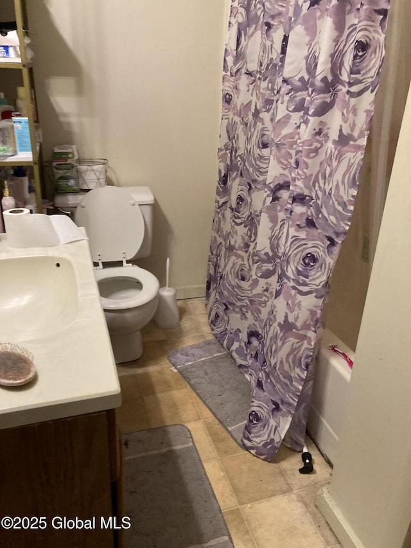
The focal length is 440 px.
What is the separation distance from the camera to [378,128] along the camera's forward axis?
1.51 m

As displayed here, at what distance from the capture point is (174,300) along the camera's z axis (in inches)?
96.0

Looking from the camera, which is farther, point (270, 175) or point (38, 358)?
point (270, 175)

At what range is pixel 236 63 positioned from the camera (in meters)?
1.97

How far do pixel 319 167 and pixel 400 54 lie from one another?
524mm

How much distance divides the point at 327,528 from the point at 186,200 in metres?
1.72

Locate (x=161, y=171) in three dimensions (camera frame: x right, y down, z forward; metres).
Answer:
(-0.24, -0.56, 2.40)

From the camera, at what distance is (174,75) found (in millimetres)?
2225

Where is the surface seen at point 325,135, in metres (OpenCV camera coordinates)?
(0.35, -0.41, 1.30)

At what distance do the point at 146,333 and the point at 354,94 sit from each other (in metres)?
1.63

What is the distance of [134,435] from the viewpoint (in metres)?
1.77

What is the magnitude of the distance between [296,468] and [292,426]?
150mm

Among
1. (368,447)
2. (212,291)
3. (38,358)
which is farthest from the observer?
(212,291)

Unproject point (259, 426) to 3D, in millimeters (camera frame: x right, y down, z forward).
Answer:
(206, 586, 1691)

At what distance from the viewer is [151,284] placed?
209cm

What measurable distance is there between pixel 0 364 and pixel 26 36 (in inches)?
56.7

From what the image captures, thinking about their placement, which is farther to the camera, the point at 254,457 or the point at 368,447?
the point at 254,457

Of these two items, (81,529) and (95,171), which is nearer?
(81,529)

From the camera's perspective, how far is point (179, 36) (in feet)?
7.09

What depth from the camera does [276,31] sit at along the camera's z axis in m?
1.58

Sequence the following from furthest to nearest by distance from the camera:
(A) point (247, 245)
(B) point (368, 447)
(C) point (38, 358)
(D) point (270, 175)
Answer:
(A) point (247, 245) > (D) point (270, 175) > (B) point (368, 447) > (C) point (38, 358)

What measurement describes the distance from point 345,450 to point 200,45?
76.6 inches

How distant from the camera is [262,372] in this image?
168cm
